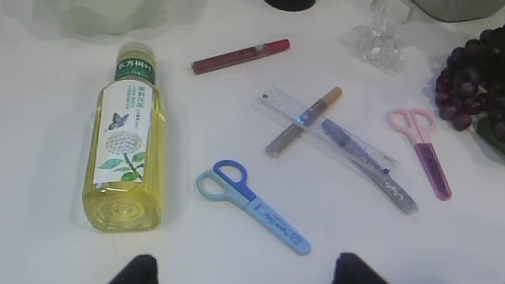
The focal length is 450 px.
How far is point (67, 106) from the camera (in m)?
0.479
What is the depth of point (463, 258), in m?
0.406
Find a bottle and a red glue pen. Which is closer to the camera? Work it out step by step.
Bottle: at (124, 176), depth: about 35.0 cm
Red glue pen: at (259, 51), depth: about 55.3 cm
Depths: 35.0 < 55.3
Closer: bottle
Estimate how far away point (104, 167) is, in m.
0.354
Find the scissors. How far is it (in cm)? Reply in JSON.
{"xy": [237, 192], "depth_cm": 42.1}
